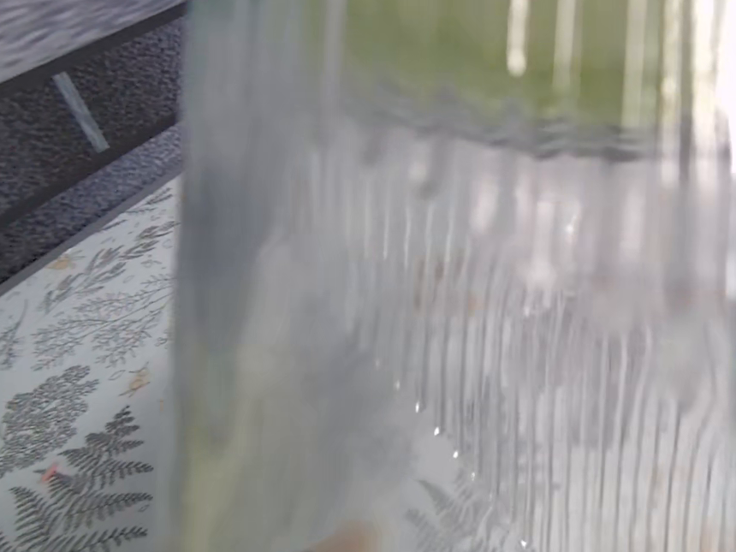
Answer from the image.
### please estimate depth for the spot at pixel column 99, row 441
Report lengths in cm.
43.5 centimeters.

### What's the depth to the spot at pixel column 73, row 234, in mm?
Approximately 622 millimeters.

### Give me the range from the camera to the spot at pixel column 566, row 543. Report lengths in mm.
Approximately 47 millimeters.

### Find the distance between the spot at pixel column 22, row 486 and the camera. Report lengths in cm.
Close to 42.5 centimeters.

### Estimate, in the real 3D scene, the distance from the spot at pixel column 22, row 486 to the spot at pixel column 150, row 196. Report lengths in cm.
It's about 25.7 centimeters.

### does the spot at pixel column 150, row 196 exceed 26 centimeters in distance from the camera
yes

